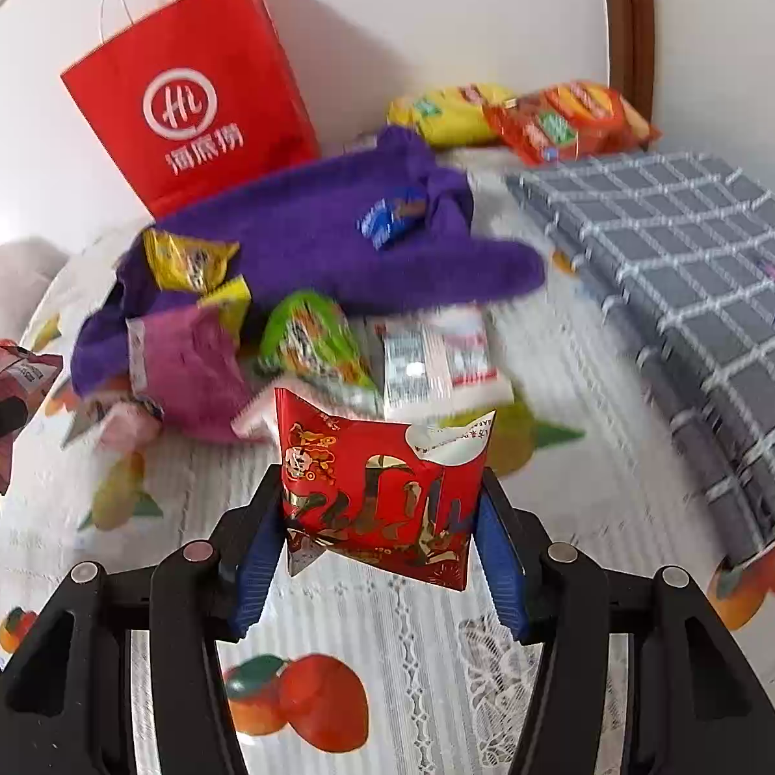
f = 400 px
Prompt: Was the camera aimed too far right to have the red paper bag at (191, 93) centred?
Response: yes

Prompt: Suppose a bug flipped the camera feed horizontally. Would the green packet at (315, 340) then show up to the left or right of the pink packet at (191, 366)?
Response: left

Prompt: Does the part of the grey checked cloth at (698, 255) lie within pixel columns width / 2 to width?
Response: yes

